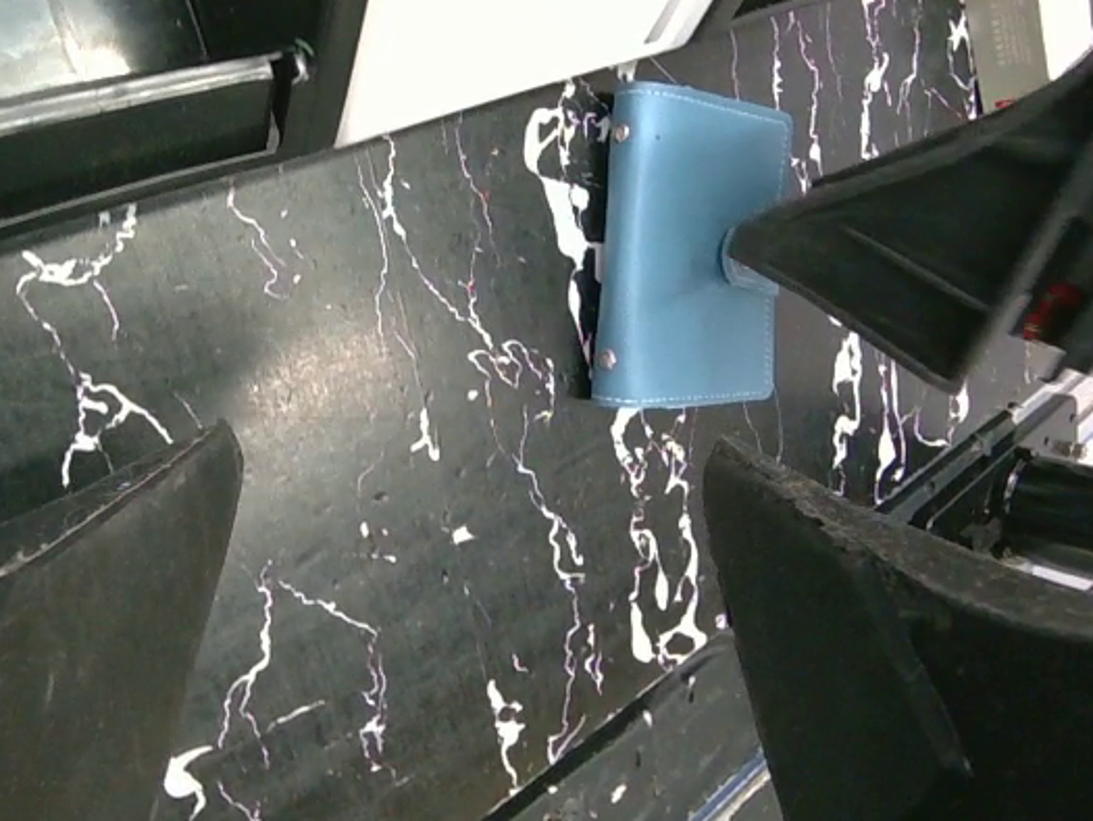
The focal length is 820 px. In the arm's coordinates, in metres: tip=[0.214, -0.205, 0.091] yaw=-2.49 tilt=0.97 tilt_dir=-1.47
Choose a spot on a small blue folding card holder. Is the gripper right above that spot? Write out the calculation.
Small blue folding card holder: at (702, 159)
Where the gripper would land: (287, 398)
Error right in the picture ~ 0.135 m
Error up in the picture ~ 0.070 m
Picture right, in the arm's axes = (cos(yaw), sin(yaw)) = (cos(-2.49), sin(-2.49)) = (-0.795, -0.606)
Picture up, in the arm's axes = (-sin(yaw), cos(yaw)) = (0.606, -0.795)
Move = error right * picture right + error up * picture up = 0.135 * (-0.795, -0.606) + 0.070 * (0.606, -0.795) = (-0.065, -0.137) m
New position = tip + move = (0.214, -0.205) + (-0.065, -0.137) = (0.149, -0.342) m
Distance to move = sqrt((-0.065)**2 + (-0.137)**2) = 0.152 m
Lined up (within 0.02 m)? 0.152 >= 0.02, so no
